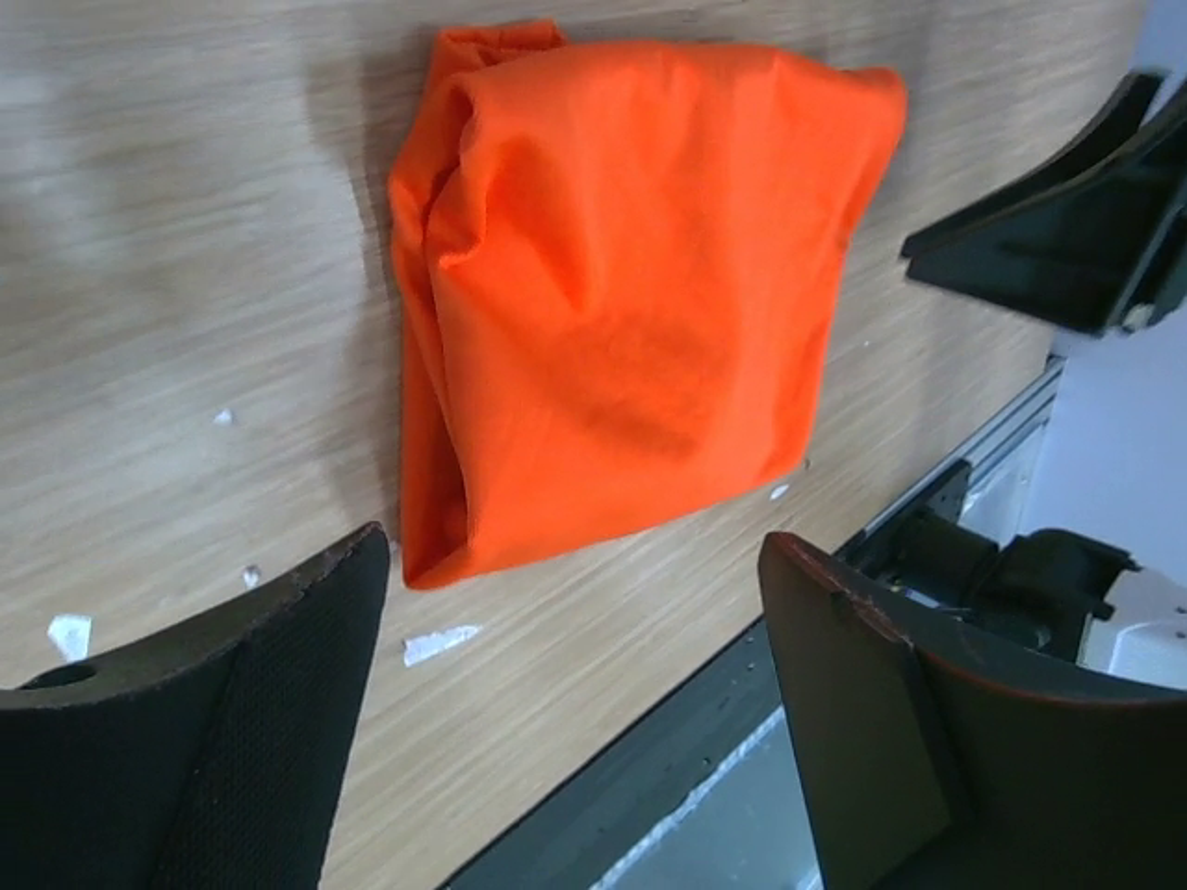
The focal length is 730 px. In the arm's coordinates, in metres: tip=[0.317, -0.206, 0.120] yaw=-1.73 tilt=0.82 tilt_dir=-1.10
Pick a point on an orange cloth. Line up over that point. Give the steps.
Orange cloth: pixel (627, 214)
Spot straight below the gripper: (348, 395)
Gap right in the image ≈ 0.090 m
Gap up in the image ≈ 0.050 m
Image right, in the arm's axes = (cos(yaw), sin(yaw)) = (cos(-1.73), sin(-1.73)) = (-0.159, -0.987)
Image up, in the arm's axes = (-sin(yaw), cos(yaw)) = (0.987, -0.159)
Move = gap right × image right + gap up × image up = 0.090 × (-0.159, -0.987) + 0.050 × (0.987, -0.159) = (0.035, -0.097) m
Goal = tip + move = (0.317, -0.206) + (0.035, -0.097) = (0.352, -0.303) m
Length of the move = √(0.035² + (-0.097)²) = 0.103 m
Lined up to begin with (within 0.02 m)? 0.103 ≥ 0.02, so no
